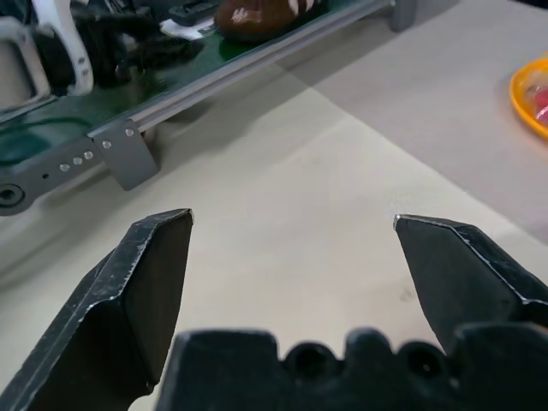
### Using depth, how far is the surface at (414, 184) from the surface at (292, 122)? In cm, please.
15.6 cm

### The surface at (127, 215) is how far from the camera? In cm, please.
32.5 cm

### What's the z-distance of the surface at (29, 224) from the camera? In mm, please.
331 mm

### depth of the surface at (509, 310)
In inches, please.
2.4 in

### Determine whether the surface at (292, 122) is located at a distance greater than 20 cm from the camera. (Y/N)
Y

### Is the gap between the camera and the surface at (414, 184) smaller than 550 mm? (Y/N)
Y

